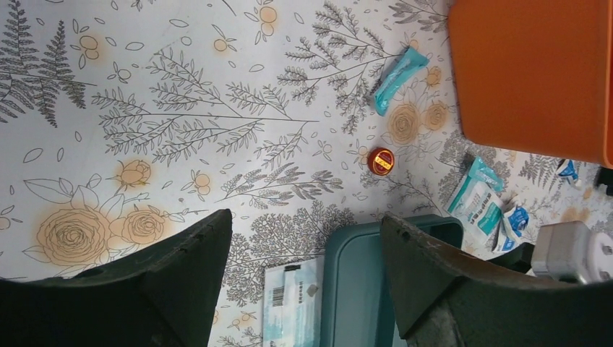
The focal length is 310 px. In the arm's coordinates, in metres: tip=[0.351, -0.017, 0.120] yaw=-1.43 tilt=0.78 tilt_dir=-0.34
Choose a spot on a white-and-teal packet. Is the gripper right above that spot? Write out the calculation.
White-and-teal packet: pixel (292, 303)
Going straight down, the gripper lands at: (246, 175)
Gap right in the picture ~ 0.040 m
Gap up in the picture ~ -0.126 m
Picture right, in the arm's axes = (cos(yaw), sin(yaw)) = (cos(-1.43), sin(-1.43)) = (0.140, -0.990)
Picture up, in the arm's axes = (-sin(yaw), cos(yaw)) = (0.990, 0.140)
Move = gap right * picture right + gap up * picture up = 0.040 * (0.140, -0.990) + (-0.126) * (0.990, 0.140) = (-0.119, -0.057) m
Goal = tip + move = (0.351, -0.017) + (-0.119, -0.057) = (0.232, -0.074) m
Length of the move = sqrt((-0.119)**2 + (-0.057)**2) = 0.132 m
Lined up (within 0.02 m)? 0.132 >= 0.02, so no
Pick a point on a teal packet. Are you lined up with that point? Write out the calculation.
Teal packet: pixel (400, 77)
Going straight down, the gripper lands at: (246, 175)
Gap right in the picture ~ 0.136 m
Gap up in the picture ~ 0.081 m
Picture right, in the arm's axes = (cos(yaw), sin(yaw)) = (cos(-1.43), sin(-1.43)) = (0.140, -0.990)
Picture up, in the arm's axes = (-sin(yaw), cos(yaw)) = (0.990, 0.140)
Move = gap right * picture right + gap up * picture up = 0.136 * (0.140, -0.990) + 0.081 * (0.990, 0.140) = (0.099, -0.123) m
Goal = tip + move = (0.351, -0.017) + (0.099, -0.123) = (0.450, -0.140) m
Length of the move = sqrt(0.099**2 + (-0.123)**2) = 0.158 m
Lined up (within 0.02 m)? 0.158 >= 0.02, so no
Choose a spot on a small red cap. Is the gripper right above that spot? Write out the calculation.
Small red cap: pixel (380, 160)
Going straight down, the gripper lands at: (246, 175)
Gap right in the picture ~ 0.122 m
Gap up in the picture ~ 0.007 m
Picture right, in the arm's axes = (cos(yaw), sin(yaw)) = (cos(-1.43), sin(-1.43)) = (0.140, -0.990)
Picture up, in the arm's axes = (-sin(yaw), cos(yaw)) = (0.990, 0.140)
Move = gap right * picture right + gap up * picture up = 0.122 * (0.140, -0.990) + 0.007 * (0.990, 0.140) = (0.024, -0.120) m
Goal = tip + move = (0.351, -0.017) + (0.024, -0.120) = (0.375, -0.137) m
Length of the move = sqrt(0.024**2 + (-0.120)**2) = 0.122 m
Lined up (within 0.02 m)? 0.122 >= 0.02, so no
